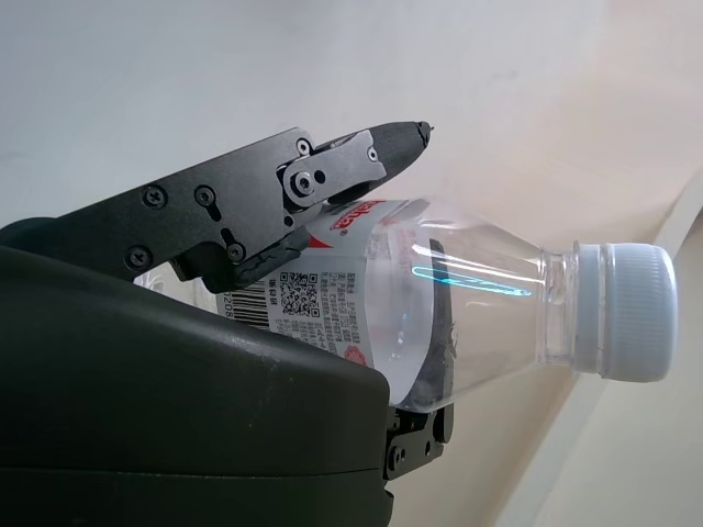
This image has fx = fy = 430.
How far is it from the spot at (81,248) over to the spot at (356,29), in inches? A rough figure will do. 12
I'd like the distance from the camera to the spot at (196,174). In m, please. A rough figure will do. 0.08
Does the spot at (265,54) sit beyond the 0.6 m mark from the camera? No.
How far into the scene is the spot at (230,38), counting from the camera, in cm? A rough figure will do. 24
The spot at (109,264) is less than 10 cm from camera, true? Yes.
